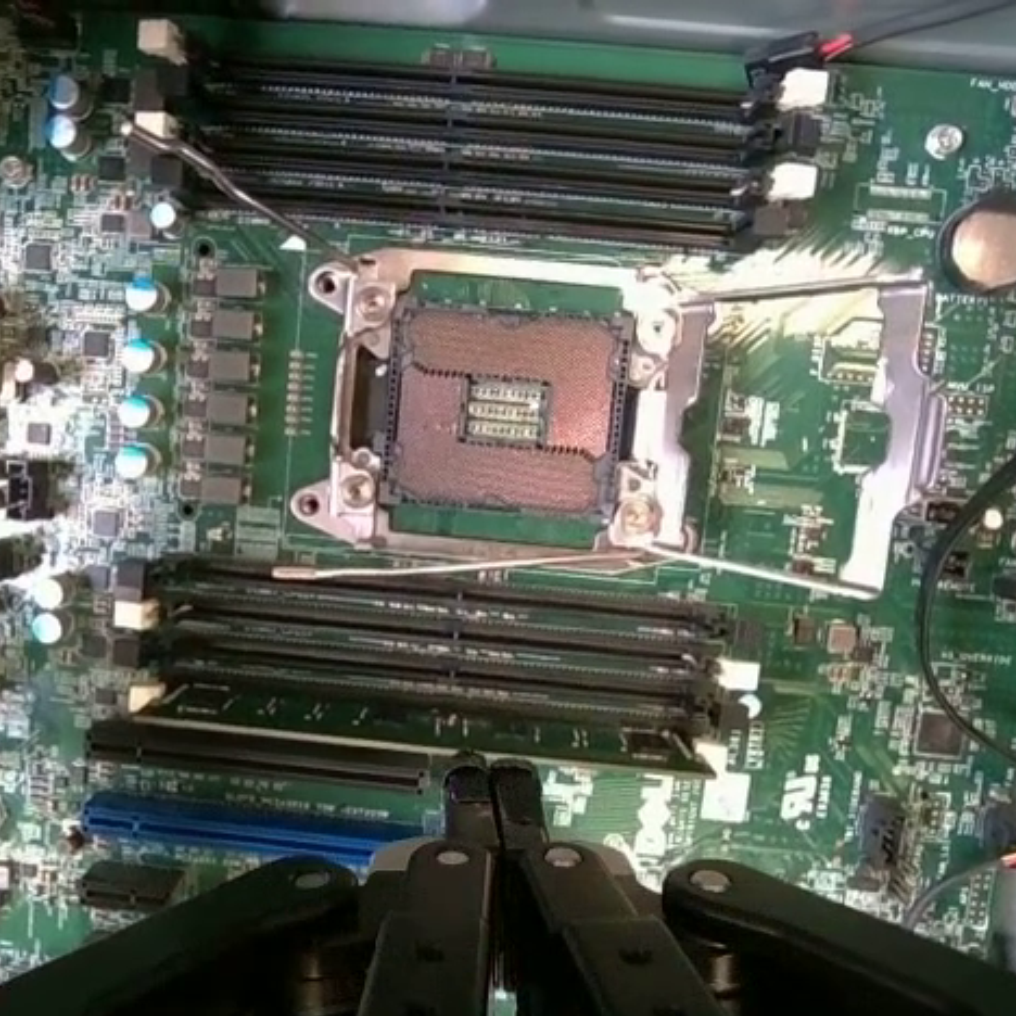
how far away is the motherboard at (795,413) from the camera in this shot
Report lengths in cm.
Estimated at 21.2 cm.
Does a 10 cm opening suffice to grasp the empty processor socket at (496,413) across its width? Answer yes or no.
yes
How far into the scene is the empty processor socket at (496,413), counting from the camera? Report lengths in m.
Depth: 0.215 m.
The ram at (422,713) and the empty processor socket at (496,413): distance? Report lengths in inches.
It's about 3.0 in.
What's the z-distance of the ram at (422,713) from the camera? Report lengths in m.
That's 0.215 m.
